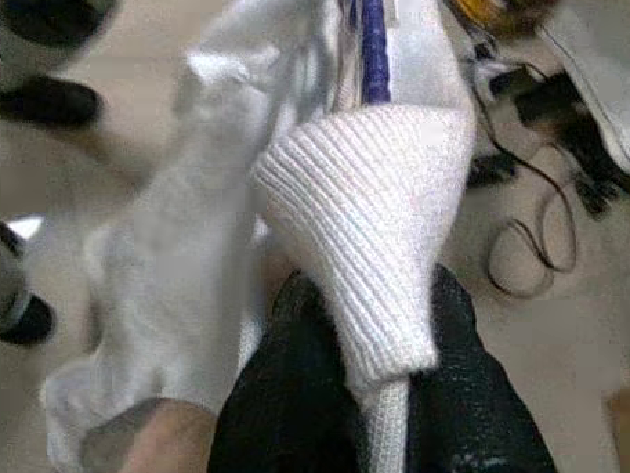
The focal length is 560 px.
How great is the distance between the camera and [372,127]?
6.8 cm

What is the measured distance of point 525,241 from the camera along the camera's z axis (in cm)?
113.4

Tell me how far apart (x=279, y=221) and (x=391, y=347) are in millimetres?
21

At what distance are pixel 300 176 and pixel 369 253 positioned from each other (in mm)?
13

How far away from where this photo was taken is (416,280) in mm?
64

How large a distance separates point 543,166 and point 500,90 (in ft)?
0.677

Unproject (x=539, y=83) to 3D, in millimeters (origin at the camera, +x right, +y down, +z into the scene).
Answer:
(465, -316, 1137)

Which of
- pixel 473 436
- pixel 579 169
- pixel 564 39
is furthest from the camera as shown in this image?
pixel 579 169

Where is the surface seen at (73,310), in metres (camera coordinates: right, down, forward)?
(-0.337, 0.103, 0.769)

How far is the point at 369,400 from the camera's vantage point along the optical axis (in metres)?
0.062

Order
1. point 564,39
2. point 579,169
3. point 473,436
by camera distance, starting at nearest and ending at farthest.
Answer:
point 473,436
point 564,39
point 579,169

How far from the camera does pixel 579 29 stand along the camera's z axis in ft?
2.141

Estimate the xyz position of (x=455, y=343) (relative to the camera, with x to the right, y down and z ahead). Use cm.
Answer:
(1.6, 1.2, 6.4)

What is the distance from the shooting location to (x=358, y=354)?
0.204 ft

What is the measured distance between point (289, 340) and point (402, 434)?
1.6 centimetres

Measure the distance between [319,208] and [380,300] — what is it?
13mm

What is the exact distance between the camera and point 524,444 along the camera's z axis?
5.9 cm

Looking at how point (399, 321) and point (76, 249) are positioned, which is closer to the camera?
point (399, 321)

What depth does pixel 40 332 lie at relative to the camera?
723 mm

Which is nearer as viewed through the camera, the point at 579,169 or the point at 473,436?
the point at 473,436

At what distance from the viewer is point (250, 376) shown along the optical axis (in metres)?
0.065

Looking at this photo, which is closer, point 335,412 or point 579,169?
point 335,412
